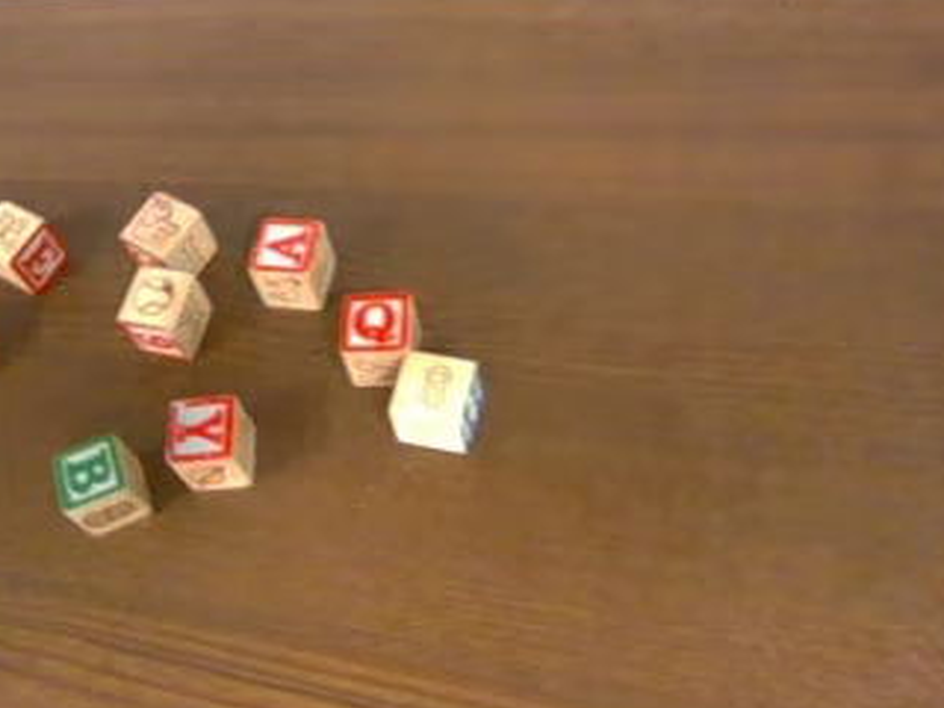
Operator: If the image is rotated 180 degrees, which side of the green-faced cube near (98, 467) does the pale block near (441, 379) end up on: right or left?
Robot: Left.
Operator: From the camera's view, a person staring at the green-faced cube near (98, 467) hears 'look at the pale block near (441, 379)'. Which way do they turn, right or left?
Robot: Right.
